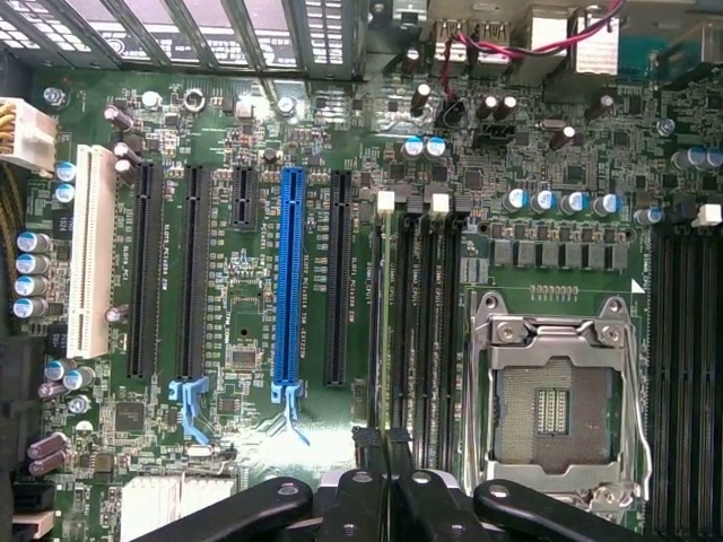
From where this photo was taken, how far away is point <81, 108>? -> 0.191 metres
Checking: how far is point <293, 508> from my camera right now? -> 0.086 metres
Need the farther of point <329, 28> and point <559, 188> from the camera. -> Point <559, 188>
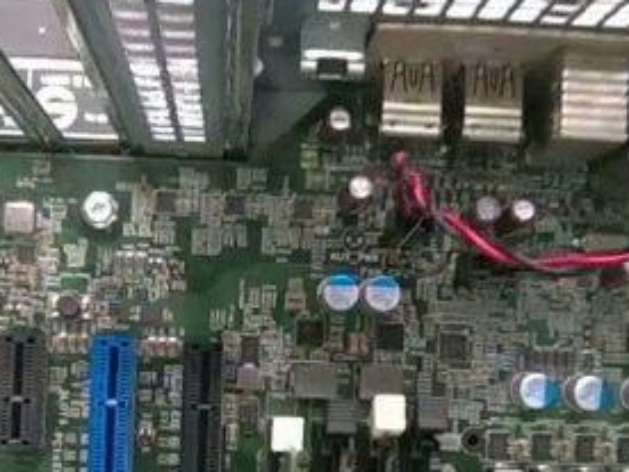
From where this photo was taken, how far away is point <420, 90>? -> 0.202 metres
Checking: how far is point <197, 356> from my camera right now? -> 0.199 metres
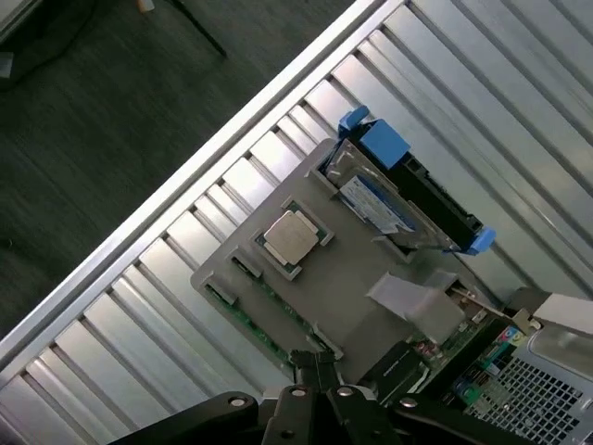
From where this photo was taken, how far away is point <246, 202>? -> 0.380 metres
Checking: how far is point <61, 291> from my camera right now? -> 0.370 metres
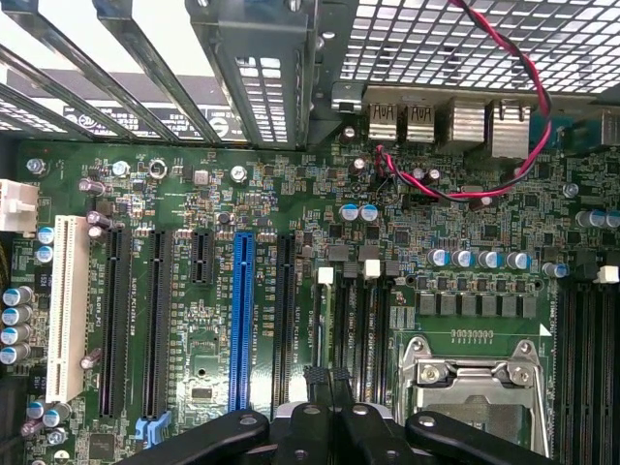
From where this photo was taken, how far away is point <522, 183>? -> 0.197 metres
Checking: how far is point <494, 179> from my camera right now? -> 0.196 metres
